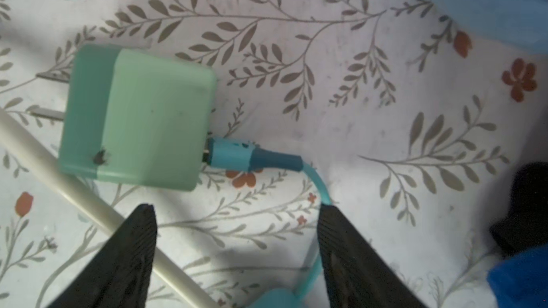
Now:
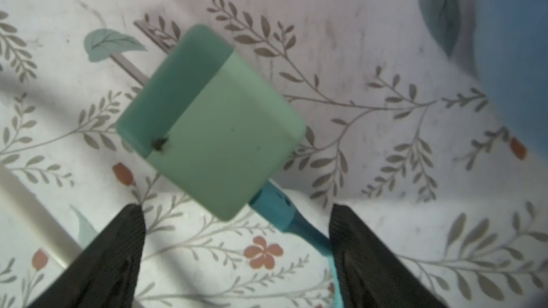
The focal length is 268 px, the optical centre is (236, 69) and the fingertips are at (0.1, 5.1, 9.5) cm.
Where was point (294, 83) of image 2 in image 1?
[259, 4]
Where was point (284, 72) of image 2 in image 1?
out of view
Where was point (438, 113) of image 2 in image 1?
[389, 21]
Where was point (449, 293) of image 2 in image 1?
[416, 189]
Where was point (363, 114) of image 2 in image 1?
[323, 28]
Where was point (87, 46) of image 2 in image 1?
out of view
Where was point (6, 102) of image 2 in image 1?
out of view
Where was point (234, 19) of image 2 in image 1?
out of view
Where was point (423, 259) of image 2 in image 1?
[391, 160]
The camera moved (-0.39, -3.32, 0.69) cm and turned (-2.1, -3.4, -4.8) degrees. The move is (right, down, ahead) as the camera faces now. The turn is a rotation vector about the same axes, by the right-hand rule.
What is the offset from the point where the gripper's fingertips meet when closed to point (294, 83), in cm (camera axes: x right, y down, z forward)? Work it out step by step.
Match in image 1: (259, 4)
Lens distortion: small
Corrected for the turn = (259, 4) rotated by (2.1, 3.4, 4.8) degrees = (281, -4)
Parallax in y = -4 - 83 = -87 px
Pixels from centre = -4 - 69 = -73 px
Depth = (focal length * move down - pixels from centre * move ahead) / parallax = (268 * (-3.32) - (-73) * 0.69) / (-87) = (-889.76 - (-50.37)) / (-87) = -839.39 / (-87) = 9.6 cm
Right of the camera = (x - centre x) * depth / focal length = (294 - 236) * 9.6 / 268 = 2.1 cm
Down from the camera = (y - centre y) * depth / focal length = (83 - 69) * 9.6 / 268 = 0.5 cm
From the fingertips = (right, down, depth) - fingertips = (2.1, 0.5, 9.6) - (0.1, 5.1, 9.5) = (2.0, -4.6, 0.1) cm
Between the fingers? no
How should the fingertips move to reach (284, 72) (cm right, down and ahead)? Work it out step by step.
Match in image 1: out of view, so can't triangulate
Estimated depth: about 10.3 cm
Right of the camera = (x - centre x) * depth / focal length = (284 - 236) * 10.3 / 268 = 1.8 cm
Down from the camera = (y - centre y) * depth / focal length = (72 - 69) * 10.3 / 268 = 0.1 cm
From the fingertips = (right, down, depth) - fingertips = (1.8, 0.1, 10.3) - (0.1, 5.1, 9.5) = (1.7, -5.0, 0.8) cm
Between the fingers? no
